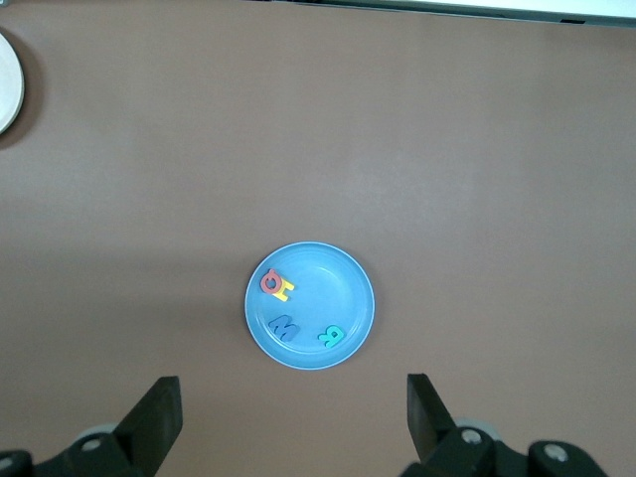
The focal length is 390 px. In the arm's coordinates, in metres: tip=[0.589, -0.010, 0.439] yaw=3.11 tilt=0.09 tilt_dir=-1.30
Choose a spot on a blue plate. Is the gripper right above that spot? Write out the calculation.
Blue plate: at (343, 283)
Going straight down, the gripper lands at: (318, 269)
Gap right in the picture ≈ 0.039 m
Gap up in the picture ≈ -0.023 m
Picture right, in the arm's axes = (cos(yaw), sin(yaw)) = (cos(3.11), sin(3.11)) = (-1.000, 0.032)
Picture up, in the arm's axes = (-sin(yaw), cos(yaw)) = (-0.032, -1.000)
Move = gap right * picture right + gap up * picture up = 0.039 * (-1.000, 0.032) + (-0.023) * (-0.032, -1.000) = (-0.038, 0.024) m
Goal = tip + move = (0.589, -0.010) + (-0.038, 0.024) = (0.551, 0.014) m
Length of the move = sqrt((-0.038)^2 + 0.024^2) = 0.045 m
Lined up (within 0.02 m)? 0.045 >= 0.02, so no
